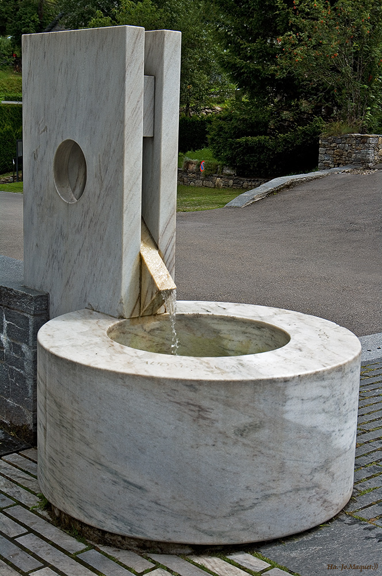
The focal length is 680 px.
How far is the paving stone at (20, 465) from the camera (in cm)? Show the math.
Edges: (2, 457), (37, 475)
Actual size ~ 22.4 cm
Size in pixels = sqrt((37 - 2)**2 + (475 - 457)**2) = 39 px
Distance = focal length * actual size / size in pixels = 680 * 22.4 / 39 = 390.6 cm
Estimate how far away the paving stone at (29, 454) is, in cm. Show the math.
Edges: (19, 453), (36, 462)
Actual size ~ 11.8 cm
Size in pixels = sqrt((36 - 19)**2 + (462 - 453)**2) = 19 px
Distance = focal length * actual size / size in pixels = 680 * 11.8 / 19 = 422.3 cm
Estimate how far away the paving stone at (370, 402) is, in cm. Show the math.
Edges: (358, 404), (381, 398)
Actual size ~ 17.2 cm
Size in pixels = sqrt((381 - 358)**2 + (404 - 398)**2) = 24 px
Distance = focal length * actual size / size in pixels = 680 * 17.2 / 24 = 487.3 cm
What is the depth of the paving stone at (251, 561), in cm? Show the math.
Edges: (227, 556), (270, 566)
Actual size ~ 19.5 cm
Size in pixels = sqrt((270 - 227)**2 + (566 - 556)**2) = 44 px
Distance = focal length * actual size / size in pixels = 680 * 19.5 / 44 = 301.4 cm
